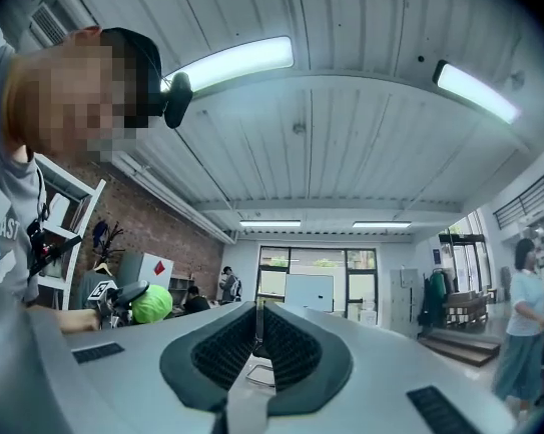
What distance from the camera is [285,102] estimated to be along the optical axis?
1251mm

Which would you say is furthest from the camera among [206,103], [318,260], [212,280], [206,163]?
[318,260]

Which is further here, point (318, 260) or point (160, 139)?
point (318, 260)

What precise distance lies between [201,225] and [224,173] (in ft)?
5.136

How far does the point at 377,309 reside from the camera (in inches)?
132.18

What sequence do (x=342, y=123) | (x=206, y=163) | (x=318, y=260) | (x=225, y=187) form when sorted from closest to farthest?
(x=342, y=123)
(x=206, y=163)
(x=225, y=187)
(x=318, y=260)

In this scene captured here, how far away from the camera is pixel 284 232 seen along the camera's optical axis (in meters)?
4.425

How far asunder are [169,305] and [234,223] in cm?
387.7

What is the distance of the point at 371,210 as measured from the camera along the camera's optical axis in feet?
7.960

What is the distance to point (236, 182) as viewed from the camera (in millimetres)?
2410

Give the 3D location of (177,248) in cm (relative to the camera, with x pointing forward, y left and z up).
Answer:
(263.9, 187.2, -61.4)

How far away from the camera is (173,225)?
2.578 meters

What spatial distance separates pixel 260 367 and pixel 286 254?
309.6 cm

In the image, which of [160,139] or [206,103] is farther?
[160,139]

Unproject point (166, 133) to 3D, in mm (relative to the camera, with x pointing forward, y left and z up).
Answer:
(1505, 1266, 1068)

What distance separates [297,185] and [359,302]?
3697 mm

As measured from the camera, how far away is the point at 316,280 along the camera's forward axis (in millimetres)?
3499

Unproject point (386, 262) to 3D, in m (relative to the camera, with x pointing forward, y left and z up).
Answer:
(3.677, -3.237, -1.211)

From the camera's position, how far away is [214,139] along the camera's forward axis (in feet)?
5.407

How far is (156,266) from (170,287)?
1.053 meters

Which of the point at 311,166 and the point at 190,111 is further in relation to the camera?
the point at 311,166

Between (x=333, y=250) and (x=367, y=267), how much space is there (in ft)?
3.725

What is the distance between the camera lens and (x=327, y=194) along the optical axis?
2.534m
